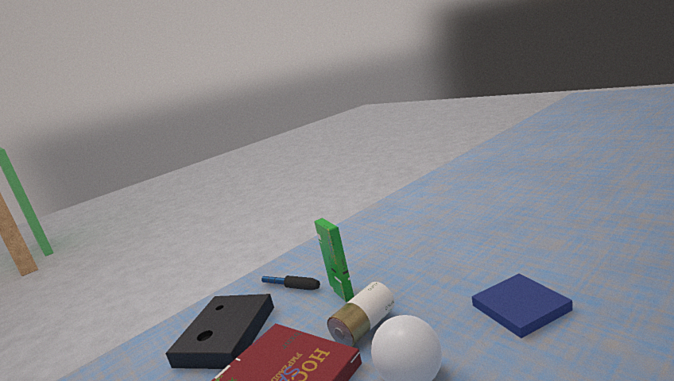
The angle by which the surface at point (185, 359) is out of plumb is 0 degrees.
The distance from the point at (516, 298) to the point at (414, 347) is 10.7 cm.
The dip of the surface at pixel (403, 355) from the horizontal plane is 54 degrees.
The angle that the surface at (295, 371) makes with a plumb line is 90 degrees.
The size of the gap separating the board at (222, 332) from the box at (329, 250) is 5.3 cm.
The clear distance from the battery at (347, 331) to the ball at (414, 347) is 2.5 cm.
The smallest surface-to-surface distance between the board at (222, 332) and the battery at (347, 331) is 6.6 cm.
